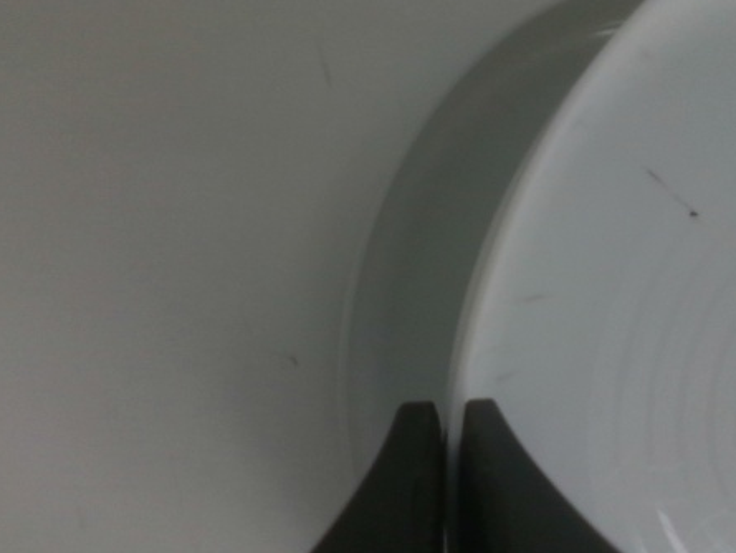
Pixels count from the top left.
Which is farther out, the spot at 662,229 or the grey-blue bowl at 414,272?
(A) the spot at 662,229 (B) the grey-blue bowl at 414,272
(B) the grey-blue bowl at 414,272
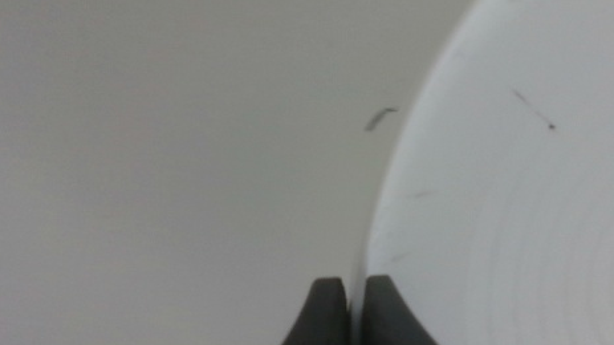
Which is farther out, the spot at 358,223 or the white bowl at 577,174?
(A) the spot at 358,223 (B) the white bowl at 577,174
(A) the spot at 358,223
